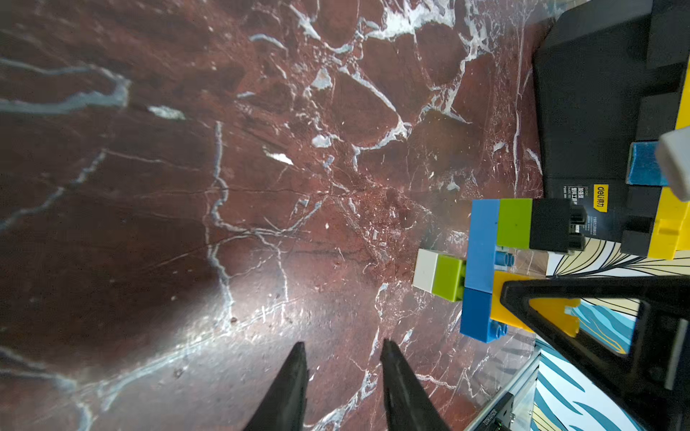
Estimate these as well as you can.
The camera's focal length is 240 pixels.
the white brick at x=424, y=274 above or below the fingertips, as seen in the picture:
above
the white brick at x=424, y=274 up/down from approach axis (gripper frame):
down: 2 in
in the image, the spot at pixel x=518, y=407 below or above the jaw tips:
below
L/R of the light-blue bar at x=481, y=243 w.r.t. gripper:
right
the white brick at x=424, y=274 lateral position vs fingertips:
right: 3 in
